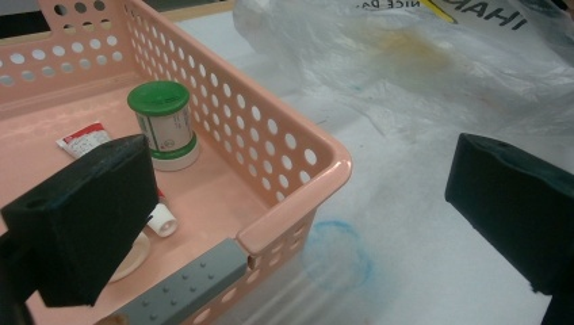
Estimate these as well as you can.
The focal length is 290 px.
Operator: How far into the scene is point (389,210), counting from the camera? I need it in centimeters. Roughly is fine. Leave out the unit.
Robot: 22
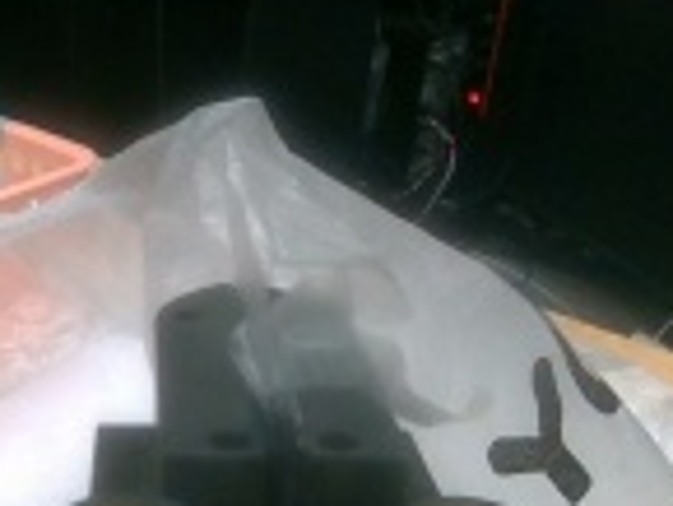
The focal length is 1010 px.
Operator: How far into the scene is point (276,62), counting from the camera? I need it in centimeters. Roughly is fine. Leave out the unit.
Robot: 171
